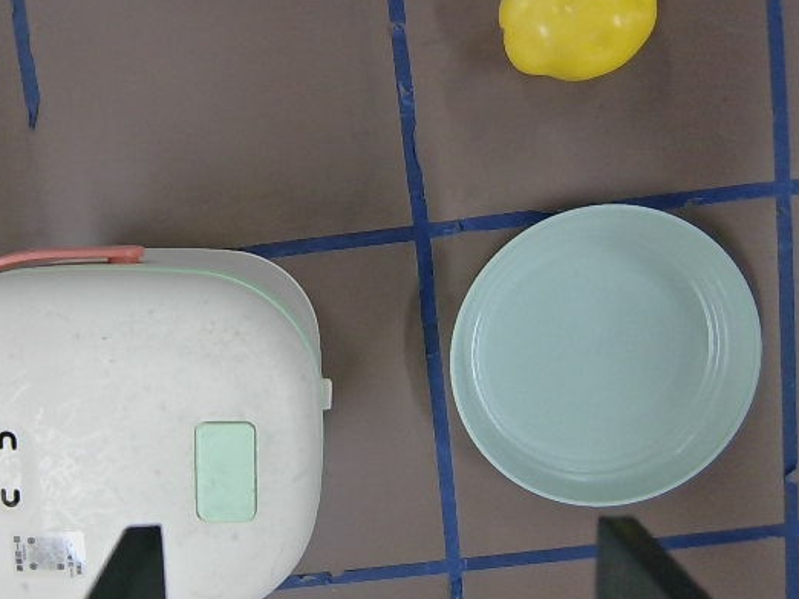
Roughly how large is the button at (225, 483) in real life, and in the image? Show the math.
Real size ≈ 4.4 cm
Endpoints: (225, 422), (225, 521)
Size in the image = 521 - 422 = 99 px
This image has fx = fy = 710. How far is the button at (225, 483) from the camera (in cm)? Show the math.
Distance = focal length * real size / size in the image = 710 * 4.4 / 99 = 31.6 cm
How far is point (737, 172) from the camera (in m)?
0.458
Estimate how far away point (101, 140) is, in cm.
46.7
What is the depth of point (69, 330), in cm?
29.7
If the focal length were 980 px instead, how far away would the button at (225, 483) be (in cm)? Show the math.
Distance = focal length * real size / size in the image = 980 * 4.4 / 99 = 43.6 cm
